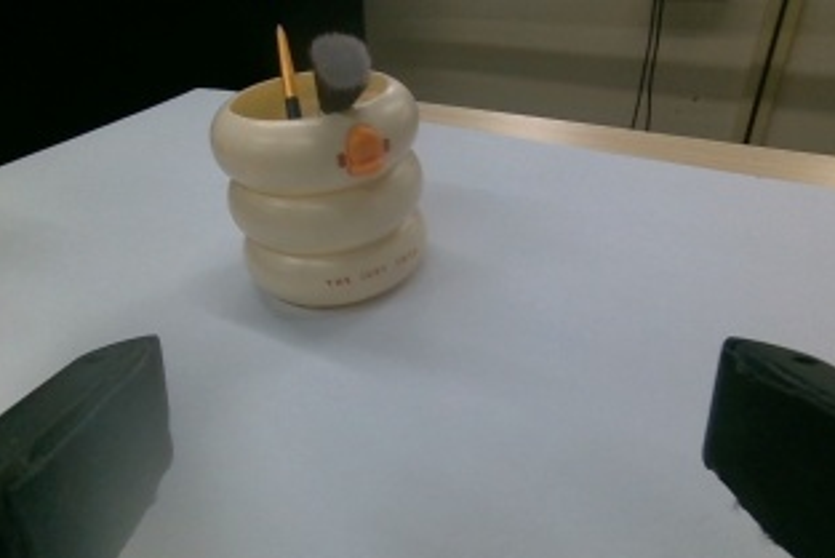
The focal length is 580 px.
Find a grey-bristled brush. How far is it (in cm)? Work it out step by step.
Pixel: (337, 52)
Edges: (313, 72), (369, 72)
Size in the image = 369 - 313 = 56 px
Real size ~ 2.2 cm
Depth = focal length * real size / size in the image = 580 * 2.2 / 56 = 22.8 cm
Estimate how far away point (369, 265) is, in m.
0.29
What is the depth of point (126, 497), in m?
0.08
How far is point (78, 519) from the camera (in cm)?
6.7
